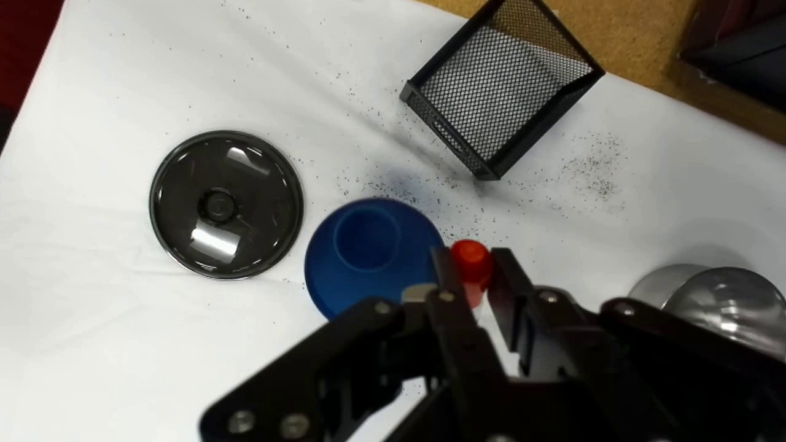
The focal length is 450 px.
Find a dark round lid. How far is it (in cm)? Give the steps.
Pixel: (225, 191)
Opposite edges: (155, 176), (297, 233)
Size in pixels = √((297 - 155)² + (233 - 176)²) = 153 px
Physical size ≈ 11.8 cm
Depth = focal length × physical size / size in pixels = 450 × 11.8 / 153 = 34.7 cm
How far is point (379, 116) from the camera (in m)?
0.37
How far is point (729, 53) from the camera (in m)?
0.34
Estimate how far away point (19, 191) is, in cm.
35.5
